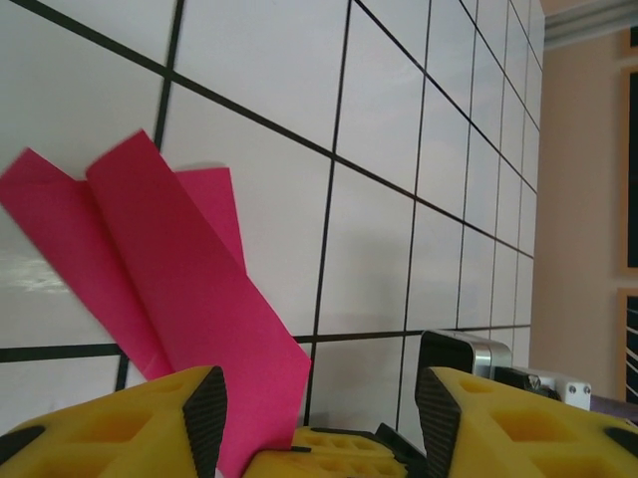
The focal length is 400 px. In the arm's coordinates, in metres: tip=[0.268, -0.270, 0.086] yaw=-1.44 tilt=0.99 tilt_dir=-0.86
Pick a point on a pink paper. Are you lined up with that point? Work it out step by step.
Pink paper: at (211, 318)
Going straight down, the gripper lands at: (161, 338)
Offset right in the picture ≈ 0.016 m
Offset up in the picture ≈ 0.006 m
Picture right, in the arm's axes = (cos(yaw), sin(yaw)) = (cos(-1.44), sin(-1.44)) = (0.130, -0.991)
Picture up, in the arm's axes = (-sin(yaw), cos(yaw)) = (0.991, 0.130)
Move = offset right × picture right + offset up × picture up = 0.016 × (0.130, -0.991) + 0.006 × (0.991, 0.130) = (0.008, -0.015) m
Goal = tip + move = (0.268, -0.270) + (0.008, -0.015) = (0.276, -0.285) m
Length of the move = √(0.008² + (-0.015)²) = 0.017 m
Lined up (within 0.02 m)? 0.017 < 0.02, so yes
